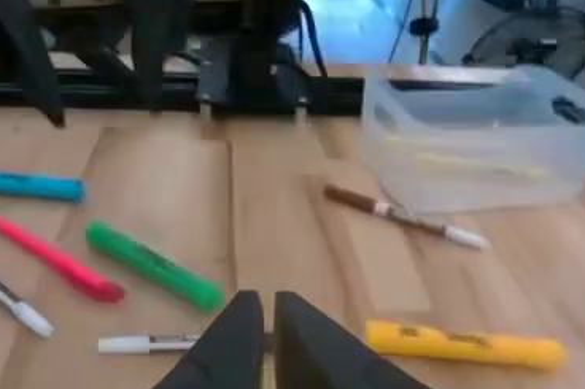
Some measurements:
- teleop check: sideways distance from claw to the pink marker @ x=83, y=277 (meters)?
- Looks like 0.104 m to the left.
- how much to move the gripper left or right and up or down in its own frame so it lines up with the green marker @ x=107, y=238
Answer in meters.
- Shift 0.094 m to the left and 0.086 m down.
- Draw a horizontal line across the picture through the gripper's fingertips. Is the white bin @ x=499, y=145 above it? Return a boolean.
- True.
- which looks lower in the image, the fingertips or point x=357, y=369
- In the image, point x=357, y=369 appears lower than the fingertips.
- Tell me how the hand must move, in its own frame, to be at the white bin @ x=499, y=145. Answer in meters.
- In the gripper frame, the offset from the fingertips to the white bin @ x=499, y=145 is 0.215 m to the right, 0.030 m down and 0.317 m forward.
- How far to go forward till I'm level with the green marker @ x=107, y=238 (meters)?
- The green marker @ x=107, y=238 is 0.253 m ahead.
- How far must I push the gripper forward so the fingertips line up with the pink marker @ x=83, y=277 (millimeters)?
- 218 mm ahead.
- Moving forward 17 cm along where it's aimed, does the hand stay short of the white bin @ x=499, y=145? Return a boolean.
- True
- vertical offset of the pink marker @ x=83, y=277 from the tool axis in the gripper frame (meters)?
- The TCP, moving up or down in gripper coordinates to center on the pink marker @ x=83, y=277, needs to go 0.100 m down.
